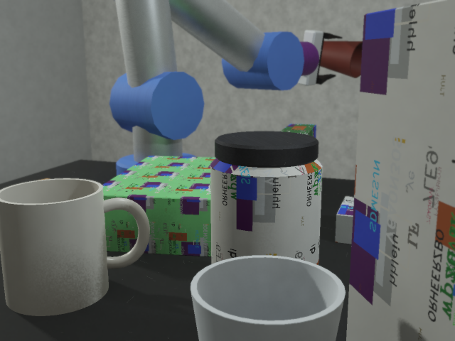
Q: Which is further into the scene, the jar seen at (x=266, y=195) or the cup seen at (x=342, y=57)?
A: The cup.
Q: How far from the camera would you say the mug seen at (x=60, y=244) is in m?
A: 0.365 m.
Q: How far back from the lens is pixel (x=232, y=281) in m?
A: 0.268 m.
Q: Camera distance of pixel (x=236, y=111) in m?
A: 3.226 m.
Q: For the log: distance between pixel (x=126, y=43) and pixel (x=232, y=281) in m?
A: 0.531 m.
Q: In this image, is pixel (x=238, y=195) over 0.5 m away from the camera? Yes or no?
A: No.
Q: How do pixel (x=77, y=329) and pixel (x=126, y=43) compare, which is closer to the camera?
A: Pixel (x=77, y=329).
